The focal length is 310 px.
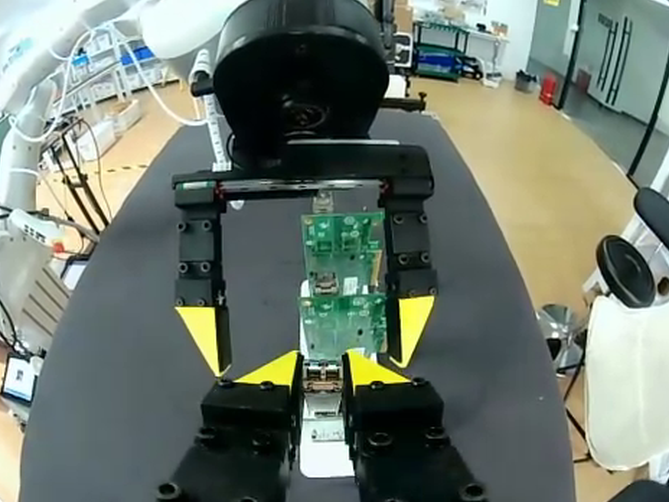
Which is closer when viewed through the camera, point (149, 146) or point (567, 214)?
point (567, 214)

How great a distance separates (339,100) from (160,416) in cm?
33.3

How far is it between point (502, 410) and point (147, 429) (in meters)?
0.376

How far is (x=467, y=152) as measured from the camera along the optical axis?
1.953 meters

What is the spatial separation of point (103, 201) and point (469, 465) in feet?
7.947

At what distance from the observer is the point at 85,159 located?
2.160 m

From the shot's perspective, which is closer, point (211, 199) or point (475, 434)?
point (211, 199)

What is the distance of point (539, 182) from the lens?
5.756ft

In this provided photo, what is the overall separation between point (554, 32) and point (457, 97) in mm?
2107

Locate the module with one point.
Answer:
[320,378]

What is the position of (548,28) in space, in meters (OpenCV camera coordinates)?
(2.915, -3.000, 2.484)

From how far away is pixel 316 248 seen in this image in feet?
0.851

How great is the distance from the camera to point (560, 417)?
0.233 meters

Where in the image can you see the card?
(342, 276)

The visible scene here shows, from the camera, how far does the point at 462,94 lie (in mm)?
2787

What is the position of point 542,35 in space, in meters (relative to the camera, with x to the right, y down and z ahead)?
(2.900, -2.969, 2.650)

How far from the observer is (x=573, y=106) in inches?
106.55

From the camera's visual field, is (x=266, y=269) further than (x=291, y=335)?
Yes

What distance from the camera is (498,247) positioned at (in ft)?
1.341
